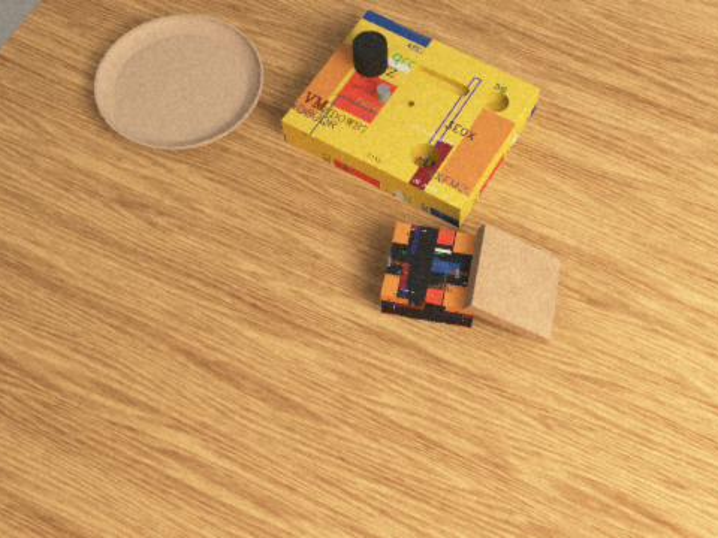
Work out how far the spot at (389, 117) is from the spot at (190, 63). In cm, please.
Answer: Approx. 19.4 centimeters
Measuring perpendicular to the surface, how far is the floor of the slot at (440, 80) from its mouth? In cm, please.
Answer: Approx. 0.8 centimeters
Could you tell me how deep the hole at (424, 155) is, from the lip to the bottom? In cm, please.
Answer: Approx. 2.3 centimeters
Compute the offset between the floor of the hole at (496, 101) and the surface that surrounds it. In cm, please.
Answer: Approx. 1.3 centimeters
